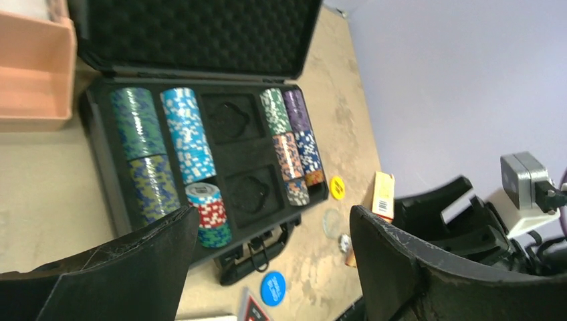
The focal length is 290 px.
[INFO] pixel column 327, row 258 depth: 0.557 m
[INFO] farther one between pixel column 218, row 137 and pixel column 444, row 136: pixel column 444, row 136
[INFO] depth reading for pixel column 350, row 173: 0.680 m
[INFO] far object pixel column 263, row 35 vs pixel column 222, row 245: pixel column 263, row 35
[INFO] pixel column 194, row 57 depth from viewpoint: 0.354 m
